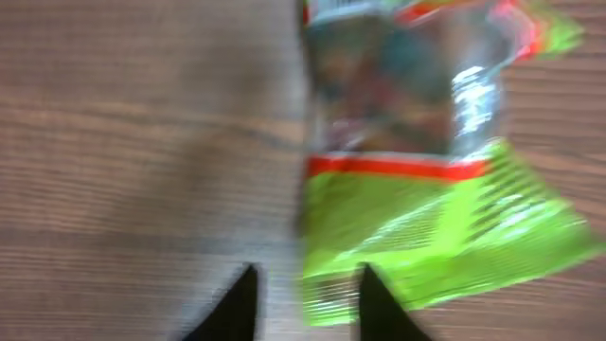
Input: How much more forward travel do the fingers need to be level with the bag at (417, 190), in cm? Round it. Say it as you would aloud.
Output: Five centimetres.
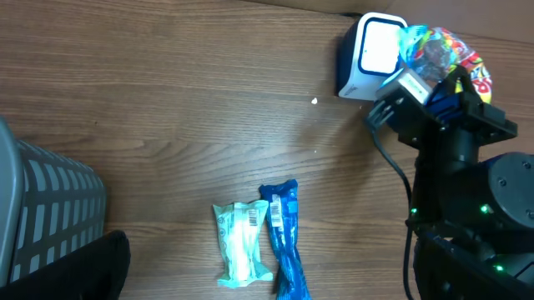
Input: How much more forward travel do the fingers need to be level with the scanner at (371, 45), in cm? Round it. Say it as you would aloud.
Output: Thirty-nine centimetres.
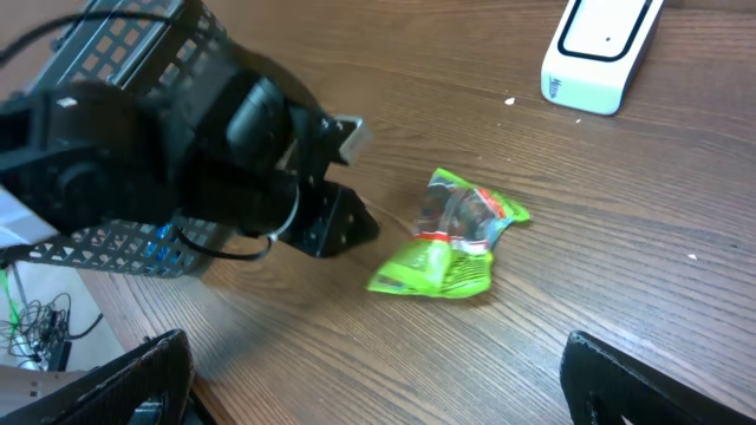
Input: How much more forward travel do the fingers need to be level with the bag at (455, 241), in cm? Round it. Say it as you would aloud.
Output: Thirty centimetres.
